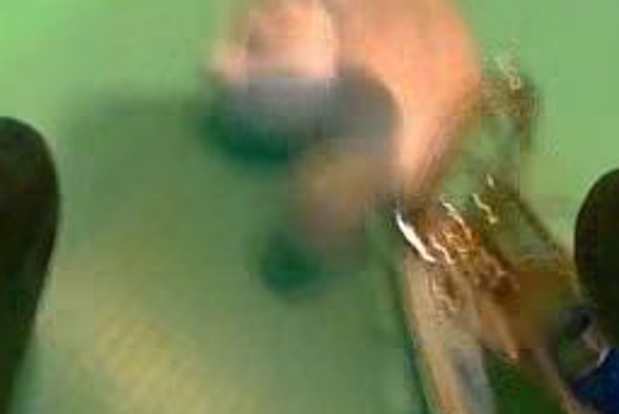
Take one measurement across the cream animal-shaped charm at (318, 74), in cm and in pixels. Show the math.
Actual span ~ 3.6 cm
Endpoints: (240, 14), (430, 160)
Span in pixels = sqrt((430 - 240)**2 + (160 - 14)**2) = 240 px
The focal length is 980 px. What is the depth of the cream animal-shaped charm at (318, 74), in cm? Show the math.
Depth = focal length * actual span / span in pixels = 980 * 3.6 / 240 = 14.7 cm
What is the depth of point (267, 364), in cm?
12.9
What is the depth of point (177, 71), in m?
0.15
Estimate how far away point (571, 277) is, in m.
0.13
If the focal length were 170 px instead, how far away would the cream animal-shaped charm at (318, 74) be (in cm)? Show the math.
Depth = focal length * actual span / span in pixels = 170 * 3.6 / 240 = 2.5 cm
